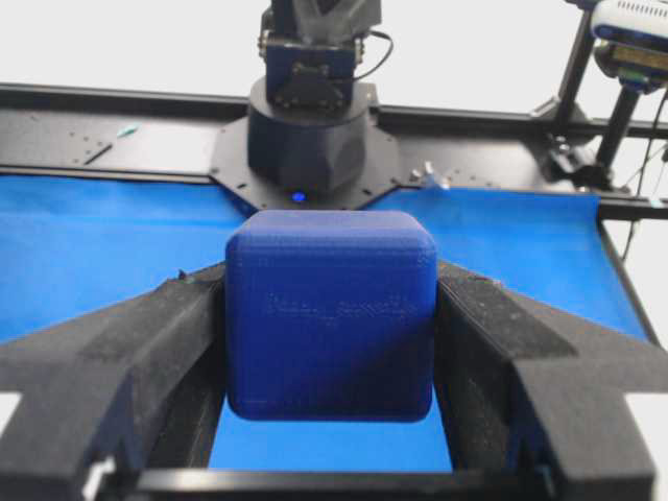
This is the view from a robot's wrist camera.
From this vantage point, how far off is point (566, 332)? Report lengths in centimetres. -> 10.3 cm.
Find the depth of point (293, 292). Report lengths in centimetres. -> Around 13.4 cm.
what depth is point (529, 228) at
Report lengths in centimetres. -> Close to 67.5 cm.
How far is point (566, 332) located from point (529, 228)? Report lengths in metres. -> That's roughly 0.599 m.
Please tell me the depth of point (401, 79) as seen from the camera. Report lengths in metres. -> Somewhere near 0.931 m.
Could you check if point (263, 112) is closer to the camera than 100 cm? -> yes
